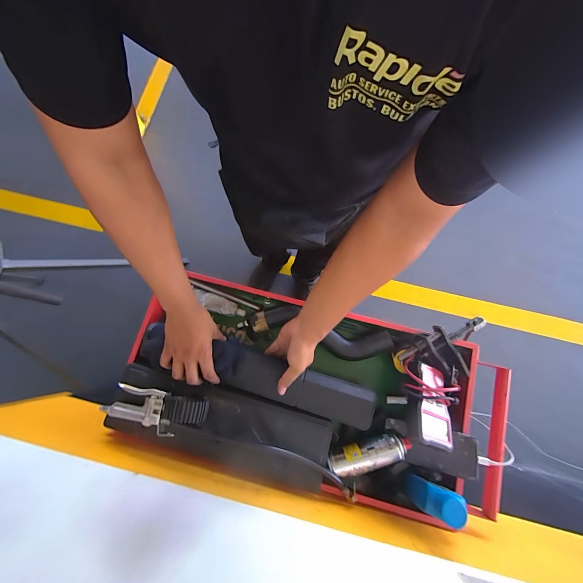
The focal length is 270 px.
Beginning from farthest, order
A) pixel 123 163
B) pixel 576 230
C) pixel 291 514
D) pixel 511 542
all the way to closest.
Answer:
1. pixel 576 230
2. pixel 511 542
3. pixel 291 514
4. pixel 123 163

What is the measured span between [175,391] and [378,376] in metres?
0.433

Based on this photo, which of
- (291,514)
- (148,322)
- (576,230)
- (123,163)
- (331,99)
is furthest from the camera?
(576,230)

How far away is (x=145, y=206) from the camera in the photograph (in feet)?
1.148

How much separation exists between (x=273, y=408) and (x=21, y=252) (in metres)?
0.945

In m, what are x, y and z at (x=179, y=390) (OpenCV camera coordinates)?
(-0.211, 0.186, 0.514)

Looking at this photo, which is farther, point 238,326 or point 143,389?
point 238,326

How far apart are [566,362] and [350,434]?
4.796ft

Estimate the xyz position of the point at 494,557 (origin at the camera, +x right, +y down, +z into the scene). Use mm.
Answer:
(776, 1016, 1041)

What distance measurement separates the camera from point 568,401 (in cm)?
128.4

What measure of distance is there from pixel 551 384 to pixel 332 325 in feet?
5.063

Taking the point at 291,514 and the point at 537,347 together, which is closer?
the point at 291,514

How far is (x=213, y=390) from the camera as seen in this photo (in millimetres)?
526

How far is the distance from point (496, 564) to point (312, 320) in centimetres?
135.0

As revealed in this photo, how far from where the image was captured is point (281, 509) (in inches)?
17.95

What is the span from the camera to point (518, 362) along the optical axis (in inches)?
57.44

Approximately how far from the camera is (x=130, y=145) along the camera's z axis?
315 millimetres

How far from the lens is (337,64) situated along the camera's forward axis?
0.594 feet

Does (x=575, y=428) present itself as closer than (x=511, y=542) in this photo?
No

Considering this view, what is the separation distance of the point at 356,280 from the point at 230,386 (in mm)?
324

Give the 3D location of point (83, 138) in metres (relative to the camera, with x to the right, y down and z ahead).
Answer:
(-0.210, -0.155, 0.276)

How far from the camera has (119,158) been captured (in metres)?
0.308

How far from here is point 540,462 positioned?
110.2 centimetres
